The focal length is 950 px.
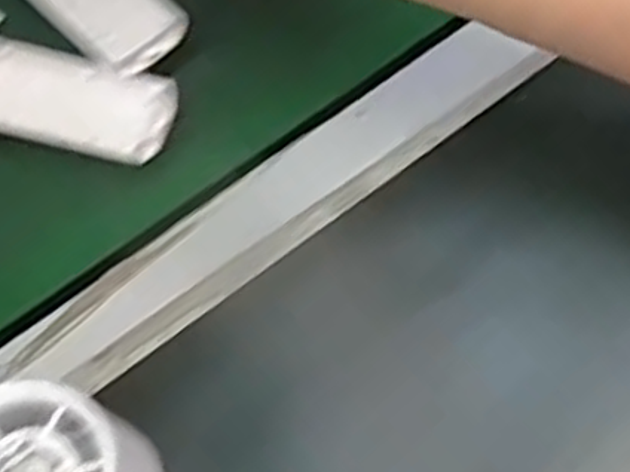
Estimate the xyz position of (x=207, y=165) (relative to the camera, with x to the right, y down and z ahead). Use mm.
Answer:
(-42, -28, 412)

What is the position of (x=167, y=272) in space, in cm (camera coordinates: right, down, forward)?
(-5.5, 1.5, 39.1)

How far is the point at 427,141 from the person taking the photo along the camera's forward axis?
1.279 ft

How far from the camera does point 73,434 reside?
0.31 metres

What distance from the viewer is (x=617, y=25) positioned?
0.29 meters

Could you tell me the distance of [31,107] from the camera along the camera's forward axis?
0.40 meters

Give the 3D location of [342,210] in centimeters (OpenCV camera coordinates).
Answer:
(1.2, -1.0, 39.0)

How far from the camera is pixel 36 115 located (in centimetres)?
39.4

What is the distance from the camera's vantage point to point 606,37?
11.57 inches

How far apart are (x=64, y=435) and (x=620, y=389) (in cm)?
26.4

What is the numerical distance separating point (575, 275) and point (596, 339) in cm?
3.5

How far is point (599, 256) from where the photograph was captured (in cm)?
43.6

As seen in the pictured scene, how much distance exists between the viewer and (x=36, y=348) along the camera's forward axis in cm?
37.8

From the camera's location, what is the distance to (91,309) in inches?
15.07

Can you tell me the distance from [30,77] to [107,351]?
0.363 ft

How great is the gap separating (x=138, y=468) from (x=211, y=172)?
0.13 m
